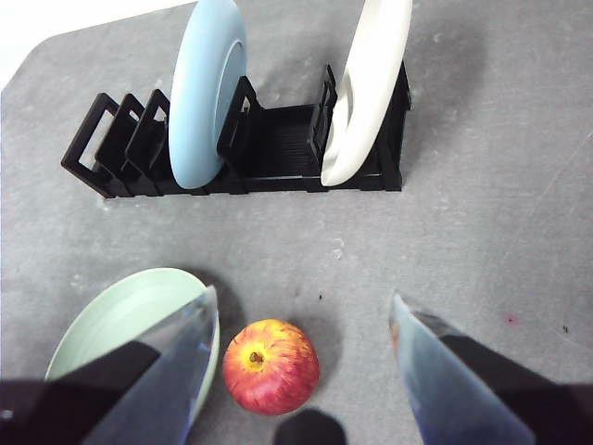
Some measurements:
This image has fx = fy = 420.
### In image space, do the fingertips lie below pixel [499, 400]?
no

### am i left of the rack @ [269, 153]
no

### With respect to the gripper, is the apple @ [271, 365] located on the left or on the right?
left

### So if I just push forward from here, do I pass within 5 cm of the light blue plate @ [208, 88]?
no

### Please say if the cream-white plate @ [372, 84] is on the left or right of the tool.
right

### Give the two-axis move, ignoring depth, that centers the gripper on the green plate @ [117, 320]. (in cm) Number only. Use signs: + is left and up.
(+20.2, -19.2)

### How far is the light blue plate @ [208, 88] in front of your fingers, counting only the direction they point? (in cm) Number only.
25.6

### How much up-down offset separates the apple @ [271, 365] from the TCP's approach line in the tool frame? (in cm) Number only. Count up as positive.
-13.7

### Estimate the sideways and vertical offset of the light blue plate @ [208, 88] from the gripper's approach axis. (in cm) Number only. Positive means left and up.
(+8.0, +4.9)

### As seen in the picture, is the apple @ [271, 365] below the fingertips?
yes

